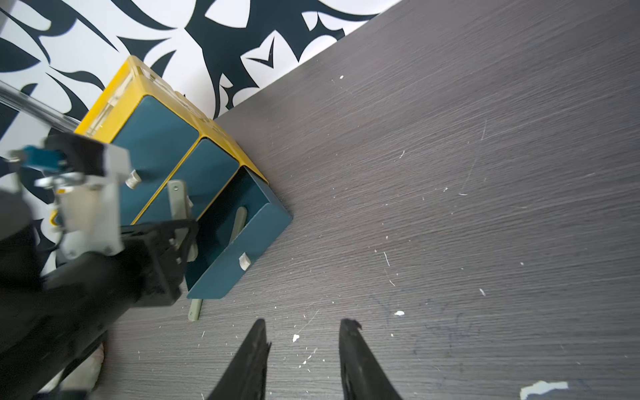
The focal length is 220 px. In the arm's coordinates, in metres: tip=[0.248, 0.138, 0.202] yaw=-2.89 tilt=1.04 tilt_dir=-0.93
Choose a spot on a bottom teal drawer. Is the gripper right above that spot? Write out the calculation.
Bottom teal drawer: at (214, 272)
Where the gripper would land: (406, 325)
Offset right in the picture ≈ -0.251 m
Offset up in the picture ≈ 0.063 m
Picture right, in the arm's axes = (cos(yaw), sin(yaw)) = (cos(-2.89), sin(-2.89)) = (-0.969, -0.249)
Picture up, in the arm's axes = (-sin(yaw), cos(yaw)) = (0.249, -0.969)
Move = offset right * picture right + offset up * picture up = -0.251 * (-0.969, -0.249) + 0.063 * (0.249, -0.969) = (0.259, 0.001) m
Goal = tip + move = (0.248, 0.138) + (0.259, 0.001) = (0.507, 0.139) m
Distance to move = sqrt(0.259^2 + 0.001^2) = 0.259 m
Lined up (within 0.02 m)? 0.259 >= 0.02, so no
